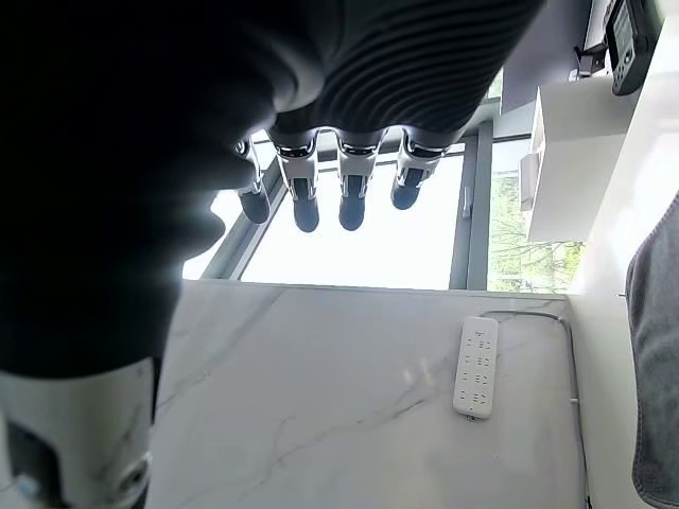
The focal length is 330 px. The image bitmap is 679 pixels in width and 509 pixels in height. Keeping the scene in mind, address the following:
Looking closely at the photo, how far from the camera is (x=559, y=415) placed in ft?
2.04

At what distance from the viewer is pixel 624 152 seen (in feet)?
1.64

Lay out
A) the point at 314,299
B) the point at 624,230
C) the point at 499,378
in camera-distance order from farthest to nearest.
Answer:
1. the point at 314,299
2. the point at 499,378
3. the point at 624,230

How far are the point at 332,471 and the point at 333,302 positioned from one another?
407 mm

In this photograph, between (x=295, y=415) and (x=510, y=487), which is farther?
(x=295, y=415)

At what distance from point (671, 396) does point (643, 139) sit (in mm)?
335

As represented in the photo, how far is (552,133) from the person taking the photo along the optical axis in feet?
2.05

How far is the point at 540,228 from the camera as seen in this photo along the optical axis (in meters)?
0.75

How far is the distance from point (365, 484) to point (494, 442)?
256 millimetres

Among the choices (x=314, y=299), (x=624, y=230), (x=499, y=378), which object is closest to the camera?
(x=624, y=230)

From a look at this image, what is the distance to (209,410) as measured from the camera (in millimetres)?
826

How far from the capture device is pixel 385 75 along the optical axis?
0.228 ft

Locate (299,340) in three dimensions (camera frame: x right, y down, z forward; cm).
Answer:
(-6.0, 17.5, 88.2)

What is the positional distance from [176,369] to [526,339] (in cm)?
88.0

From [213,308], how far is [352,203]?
952 millimetres

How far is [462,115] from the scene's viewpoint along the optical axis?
0.08 metres

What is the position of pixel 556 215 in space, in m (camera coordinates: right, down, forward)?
(0.501, -0.128, 0.713)

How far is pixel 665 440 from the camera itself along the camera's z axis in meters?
0.33

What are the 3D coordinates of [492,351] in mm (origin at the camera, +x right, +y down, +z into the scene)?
(361, 162, 708)

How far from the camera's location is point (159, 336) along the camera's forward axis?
0.06 m

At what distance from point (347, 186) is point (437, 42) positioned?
0.298 feet

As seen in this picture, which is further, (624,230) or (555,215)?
(555,215)
